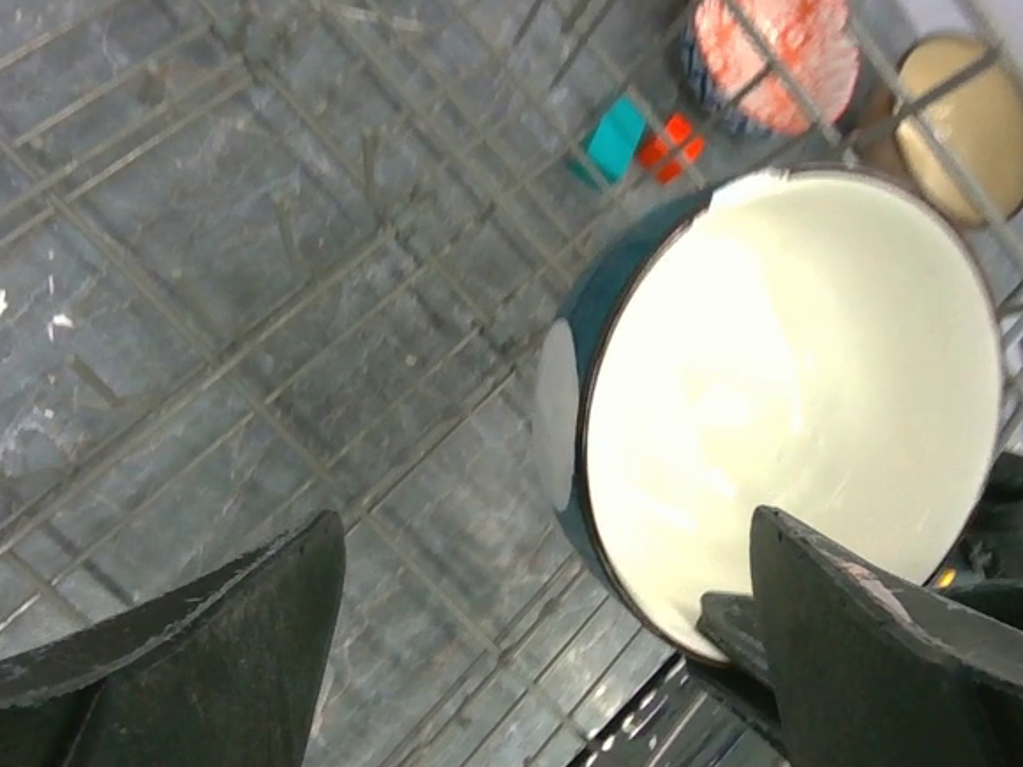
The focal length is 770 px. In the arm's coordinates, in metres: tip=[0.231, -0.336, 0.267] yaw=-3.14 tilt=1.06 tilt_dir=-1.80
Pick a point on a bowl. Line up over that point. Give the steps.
Bowl: pixel (768, 369)
Going straight down, the gripper lands at: (358, 527)
Offset right in the picture ~ 0.066 m
Offset up in the picture ~ 0.038 m
Picture right, in the arm's axes = (cos(yaw), sin(yaw)) = (cos(-3.14), sin(-3.14)) = (-1.000, -0.002)
Picture up, in the arm's axes = (-sin(yaw), cos(yaw)) = (0.002, -1.000)
Move = offset right * picture right + offset up * picture up = 0.066 * (-1.000, -0.002) + 0.038 * (0.002, -1.000) = (-0.066, -0.038) m
Target = tip + move = (0.231, -0.336) + (-0.066, -0.038) = (0.165, -0.374) m
Distance to move = sqrt((-0.066)**2 + (-0.038)**2) = 0.076 m
Lined up to begin with (within 0.02 m)? 0.076 >= 0.02, so no
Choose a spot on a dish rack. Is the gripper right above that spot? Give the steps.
Dish rack: pixel (201, 230)
Going straight down, the gripper lands at: (358, 527)
Offset right in the picture ~ -0.080 m
Offset up in the picture ~ 0.143 m
Picture right, in the arm's axes = (cos(yaw), sin(yaw)) = (cos(-3.14), sin(-3.14)) = (-1.000, -0.002)
Picture up, in the arm's axes = (-sin(yaw), cos(yaw)) = (0.002, -1.000)
Move = offset right * picture right + offset up * picture up = -0.080 * (-1.000, -0.002) + 0.143 * (0.002, -1.000) = (0.080, -0.143) m
Target = tip + move = (0.231, -0.336) + (0.080, -0.143) = (0.311, -0.479) m
Distance to move = sqrt(0.080**2 + (-0.143)**2) = 0.164 m
Lined up (within 0.02 m)? 0.164 >= 0.02, so no
